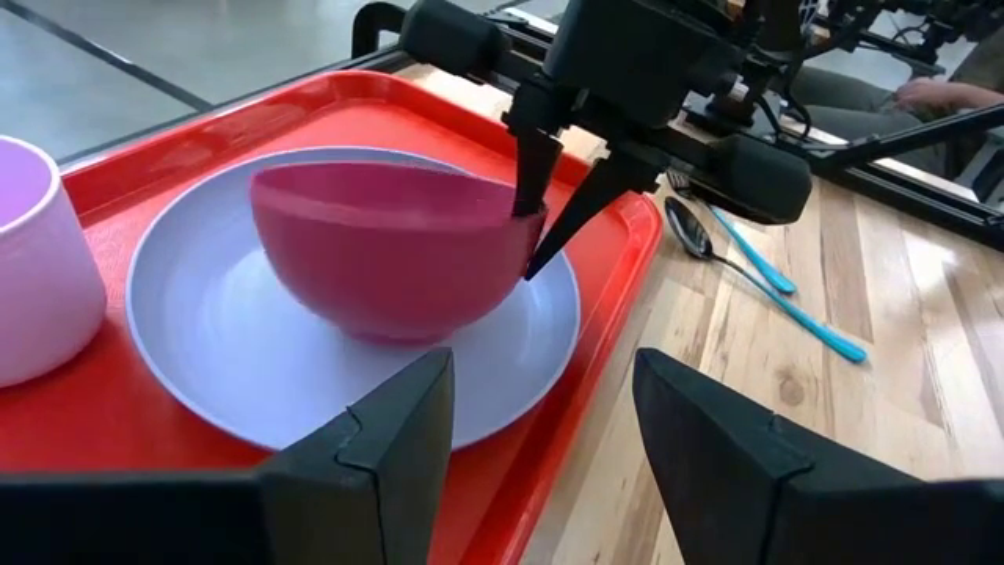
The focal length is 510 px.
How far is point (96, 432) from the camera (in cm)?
23.4
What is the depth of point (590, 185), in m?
0.232
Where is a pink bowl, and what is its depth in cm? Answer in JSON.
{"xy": [399, 248], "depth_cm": 21.1}
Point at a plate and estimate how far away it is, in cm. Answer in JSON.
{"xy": [256, 363], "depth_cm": 27.4}
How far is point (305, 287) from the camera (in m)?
0.225
